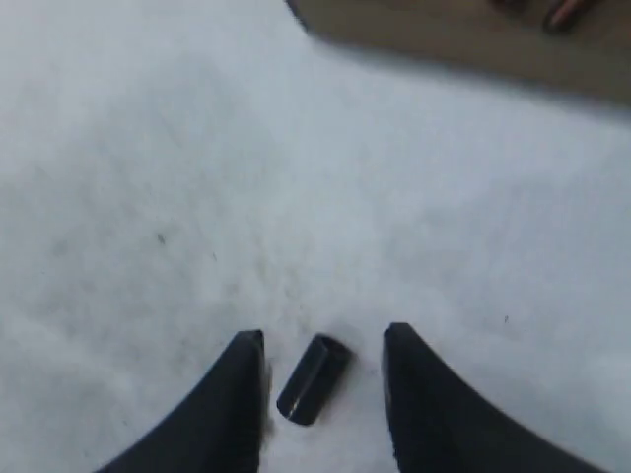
### The sleeve: how wide? [cm] Answer in JSON.
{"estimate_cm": 1.9}

### The sleeve, length end to end? [cm] Answer in JSON.
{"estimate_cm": 4.0}

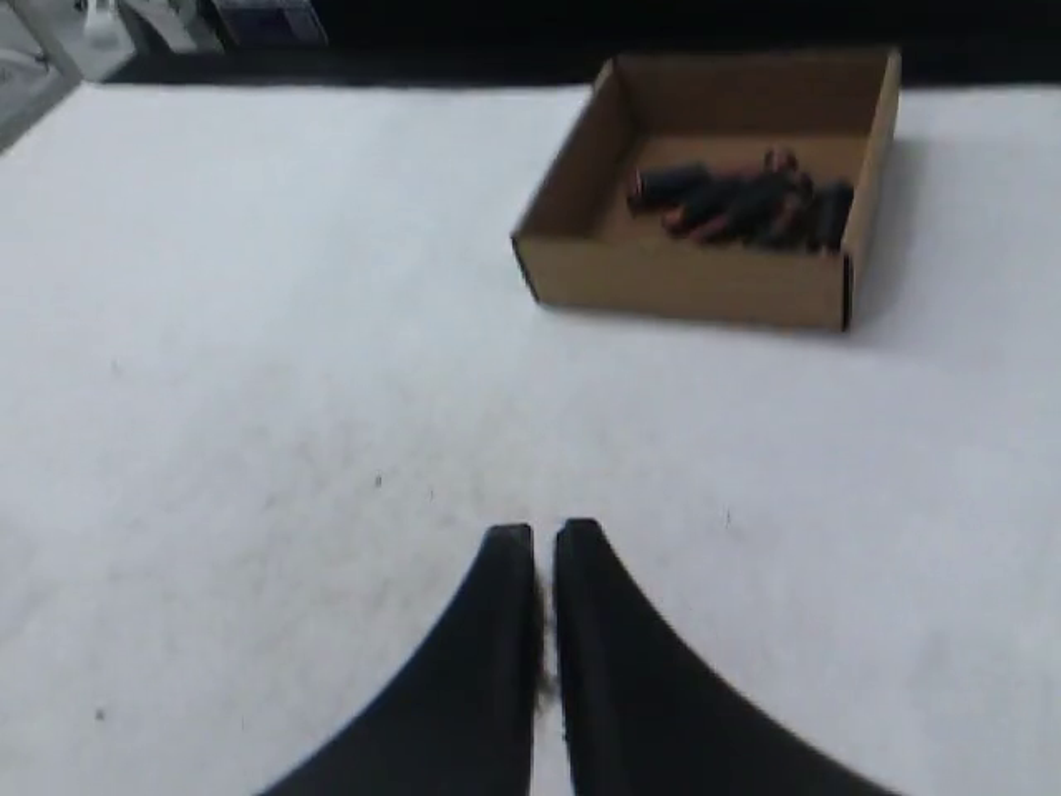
### The cardboard box: how wide? [cm] Answer in JSON.
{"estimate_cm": 15.4}

